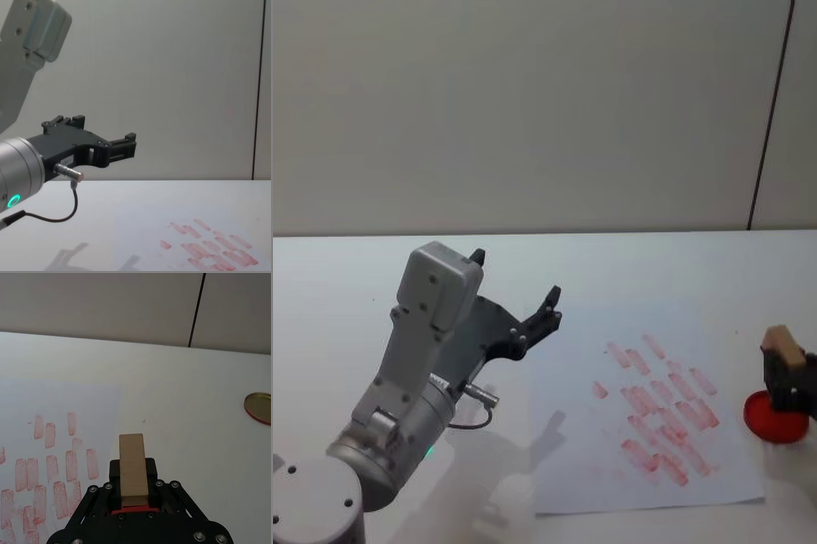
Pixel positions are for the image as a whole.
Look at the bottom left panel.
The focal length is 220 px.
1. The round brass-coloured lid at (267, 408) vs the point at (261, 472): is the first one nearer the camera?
no
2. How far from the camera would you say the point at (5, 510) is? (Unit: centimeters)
22.5 cm
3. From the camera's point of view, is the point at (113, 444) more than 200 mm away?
yes
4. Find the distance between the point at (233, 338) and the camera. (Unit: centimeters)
43.7 cm
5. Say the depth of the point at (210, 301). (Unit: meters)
0.394 m
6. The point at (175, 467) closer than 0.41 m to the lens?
yes
